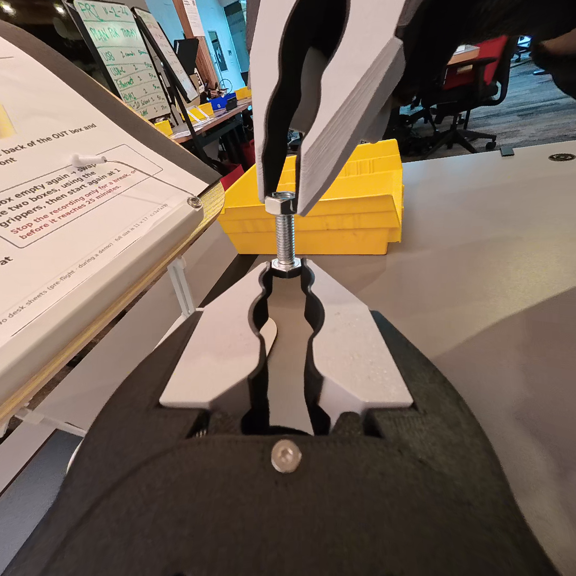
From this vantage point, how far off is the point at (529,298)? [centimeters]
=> 26.2
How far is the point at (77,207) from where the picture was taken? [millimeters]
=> 174
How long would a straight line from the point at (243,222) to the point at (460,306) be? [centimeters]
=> 32.3
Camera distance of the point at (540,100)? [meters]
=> 2.638
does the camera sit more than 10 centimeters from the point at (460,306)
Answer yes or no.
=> Yes
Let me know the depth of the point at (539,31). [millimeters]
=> 136
